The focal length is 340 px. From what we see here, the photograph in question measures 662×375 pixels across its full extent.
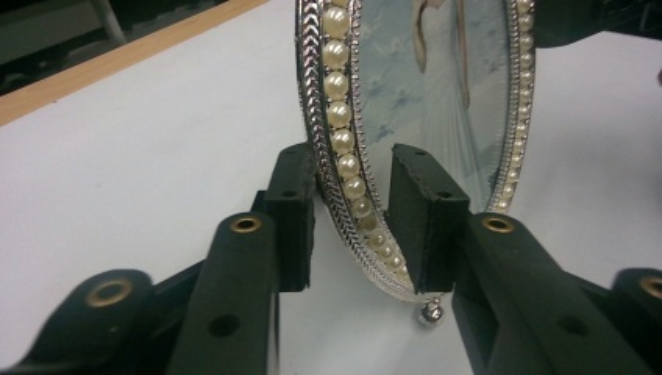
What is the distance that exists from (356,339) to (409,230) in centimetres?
8.8

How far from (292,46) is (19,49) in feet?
5.515

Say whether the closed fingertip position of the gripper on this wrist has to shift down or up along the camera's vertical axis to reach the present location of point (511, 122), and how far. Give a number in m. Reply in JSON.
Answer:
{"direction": "up", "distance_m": 0.024}

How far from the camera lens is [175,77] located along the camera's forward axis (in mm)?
330

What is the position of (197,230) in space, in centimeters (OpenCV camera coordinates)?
(-7.8, 2.5, 19.8)

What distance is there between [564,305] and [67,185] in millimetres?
274

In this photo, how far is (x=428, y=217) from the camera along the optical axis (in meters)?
0.080

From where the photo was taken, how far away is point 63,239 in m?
0.192

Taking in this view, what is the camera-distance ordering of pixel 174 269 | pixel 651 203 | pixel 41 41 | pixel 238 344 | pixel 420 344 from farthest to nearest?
pixel 41 41 → pixel 651 203 → pixel 174 269 → pixel 420 344 → pixel 238 344

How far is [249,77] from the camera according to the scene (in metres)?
0.330

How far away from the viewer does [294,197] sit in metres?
0.081

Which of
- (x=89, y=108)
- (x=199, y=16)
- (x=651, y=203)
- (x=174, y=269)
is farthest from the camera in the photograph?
(x=199, y=16)

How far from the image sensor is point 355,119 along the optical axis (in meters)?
0.093

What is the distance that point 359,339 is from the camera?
15.5 cm

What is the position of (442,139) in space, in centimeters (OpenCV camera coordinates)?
(4.4, -1.9, 13.5)

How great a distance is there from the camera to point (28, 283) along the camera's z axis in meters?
0.173

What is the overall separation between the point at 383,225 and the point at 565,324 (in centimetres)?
5.7

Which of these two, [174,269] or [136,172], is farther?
[136,172]

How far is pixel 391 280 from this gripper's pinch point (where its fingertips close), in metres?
0.039

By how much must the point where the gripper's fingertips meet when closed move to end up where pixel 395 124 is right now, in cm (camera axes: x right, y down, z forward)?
(1.7, -1.7, 0.8)

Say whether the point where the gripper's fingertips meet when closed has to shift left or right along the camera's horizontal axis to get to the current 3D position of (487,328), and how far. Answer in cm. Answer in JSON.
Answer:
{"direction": "right", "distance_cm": 2.7}

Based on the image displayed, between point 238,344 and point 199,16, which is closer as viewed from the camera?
point 238,344

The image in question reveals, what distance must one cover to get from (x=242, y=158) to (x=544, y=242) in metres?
0.199

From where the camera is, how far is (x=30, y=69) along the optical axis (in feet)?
4.819

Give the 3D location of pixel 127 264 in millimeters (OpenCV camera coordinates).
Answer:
(-110, 41, 181)

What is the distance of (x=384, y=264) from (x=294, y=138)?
170mm

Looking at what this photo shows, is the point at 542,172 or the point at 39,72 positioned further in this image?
the point at 39,72
